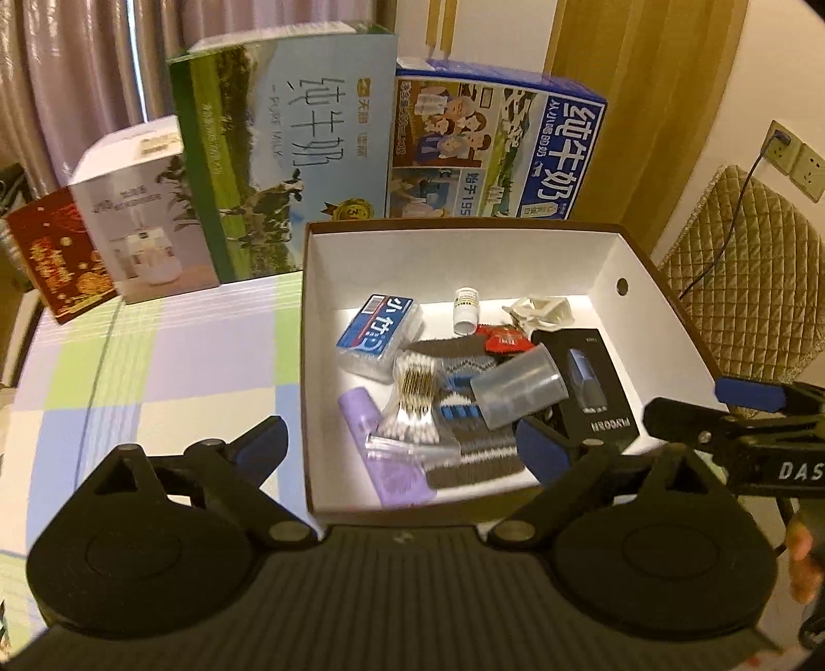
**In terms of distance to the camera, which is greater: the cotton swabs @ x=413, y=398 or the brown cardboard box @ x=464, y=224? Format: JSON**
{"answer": "brown cardboard box"}

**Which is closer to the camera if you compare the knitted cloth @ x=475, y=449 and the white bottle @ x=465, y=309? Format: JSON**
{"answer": "knitted cloth"}

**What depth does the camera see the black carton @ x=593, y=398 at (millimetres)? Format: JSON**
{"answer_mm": 312}

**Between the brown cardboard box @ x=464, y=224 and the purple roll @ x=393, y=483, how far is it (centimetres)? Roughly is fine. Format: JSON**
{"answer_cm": 24}

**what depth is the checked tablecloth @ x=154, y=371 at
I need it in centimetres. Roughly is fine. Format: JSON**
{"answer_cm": 34}

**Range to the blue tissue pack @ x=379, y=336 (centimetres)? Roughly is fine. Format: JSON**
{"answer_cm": 35}

